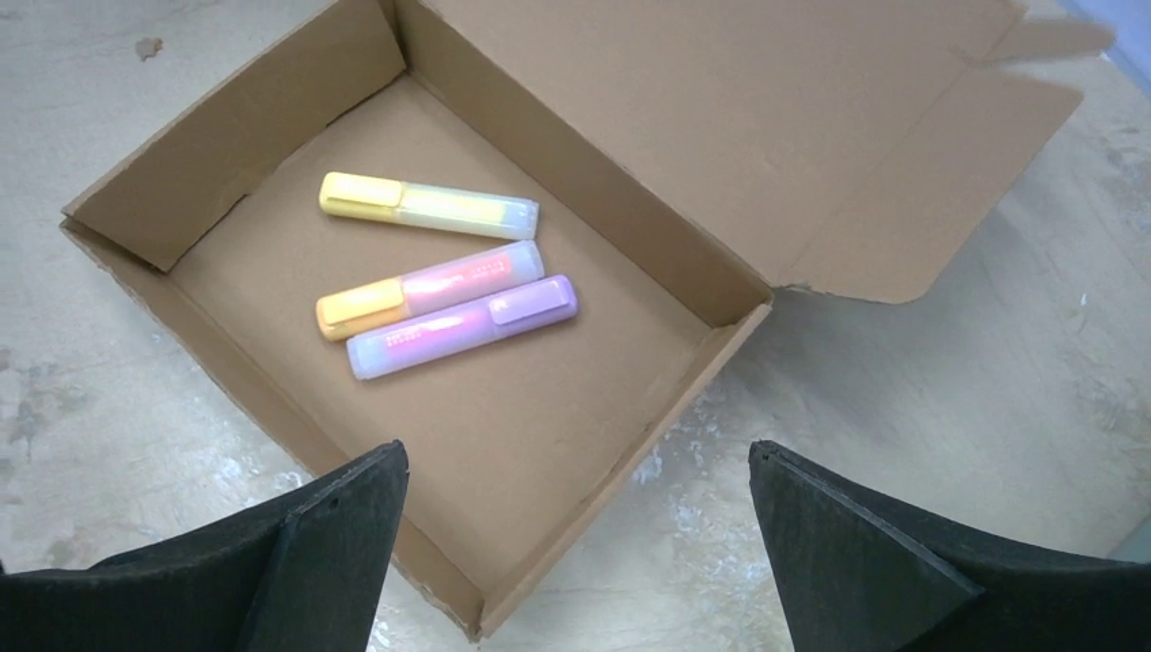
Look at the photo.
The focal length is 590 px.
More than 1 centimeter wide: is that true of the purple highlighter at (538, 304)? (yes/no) Yes
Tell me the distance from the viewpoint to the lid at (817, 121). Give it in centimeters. 30 centimeters
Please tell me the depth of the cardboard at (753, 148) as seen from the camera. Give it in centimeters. 29 centimeters
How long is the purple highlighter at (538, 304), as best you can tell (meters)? 0.12 meters
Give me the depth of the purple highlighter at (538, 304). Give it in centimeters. 30 centimeters
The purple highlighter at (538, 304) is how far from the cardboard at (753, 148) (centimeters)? 13 centimeters
